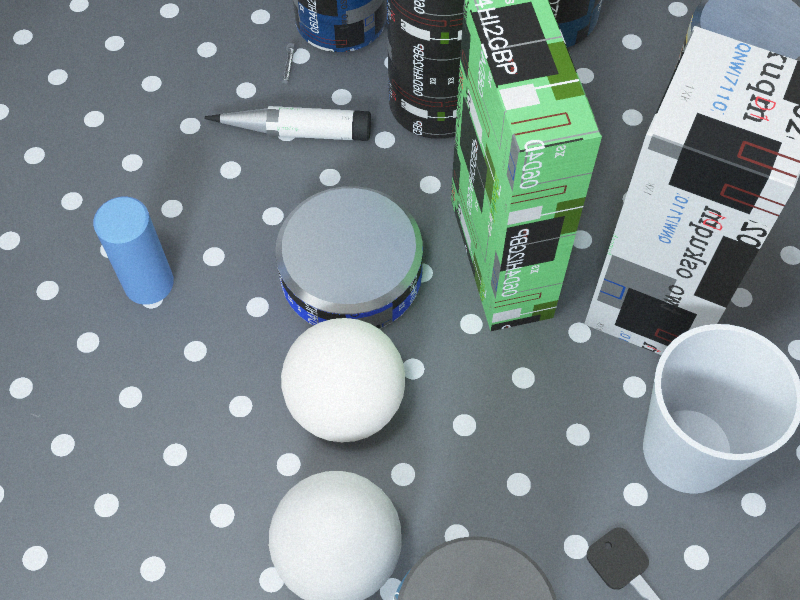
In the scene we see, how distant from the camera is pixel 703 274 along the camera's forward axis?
0.55m

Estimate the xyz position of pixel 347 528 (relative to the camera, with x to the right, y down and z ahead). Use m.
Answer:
(-0.025, 0.108, 0.520)

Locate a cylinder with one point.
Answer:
(134,249)

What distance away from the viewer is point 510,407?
0.62 metres

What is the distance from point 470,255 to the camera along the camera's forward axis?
65.3 centimetres

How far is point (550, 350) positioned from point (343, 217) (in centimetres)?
14.3

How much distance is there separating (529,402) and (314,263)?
0.476 ft

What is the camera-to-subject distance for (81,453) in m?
0.61

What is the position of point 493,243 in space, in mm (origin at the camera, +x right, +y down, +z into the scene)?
(49, -30, 577)

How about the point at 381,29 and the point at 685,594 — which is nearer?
the point at 685,594

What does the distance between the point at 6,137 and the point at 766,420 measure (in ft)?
1.62

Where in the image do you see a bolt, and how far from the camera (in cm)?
(287,69), 72.4 cm

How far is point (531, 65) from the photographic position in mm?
501

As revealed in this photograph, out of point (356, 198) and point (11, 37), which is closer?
point (356, 198)

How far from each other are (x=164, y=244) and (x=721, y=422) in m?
0.34

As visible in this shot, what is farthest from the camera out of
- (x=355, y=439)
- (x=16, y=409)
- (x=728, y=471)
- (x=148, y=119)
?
(x=148, y=119)

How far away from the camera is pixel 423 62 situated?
24.94 inches

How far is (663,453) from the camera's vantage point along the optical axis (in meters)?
0.56

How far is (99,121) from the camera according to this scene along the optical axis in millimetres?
711
